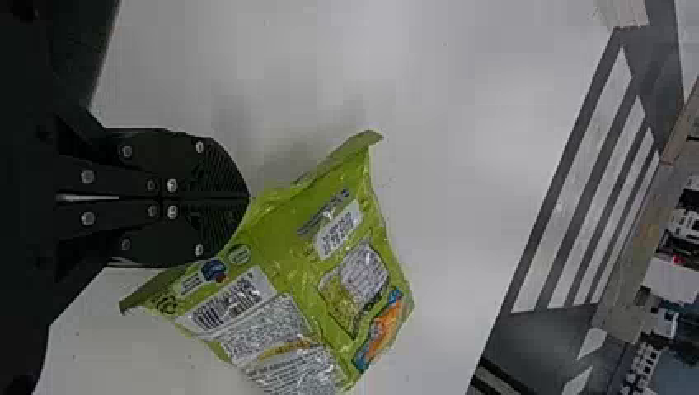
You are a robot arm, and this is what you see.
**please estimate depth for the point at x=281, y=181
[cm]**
25.5 cm

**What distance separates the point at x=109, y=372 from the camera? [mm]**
215 mm

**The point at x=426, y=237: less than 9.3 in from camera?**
Nope

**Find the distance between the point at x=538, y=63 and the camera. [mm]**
436 mm

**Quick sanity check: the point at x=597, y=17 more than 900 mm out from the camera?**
Nope

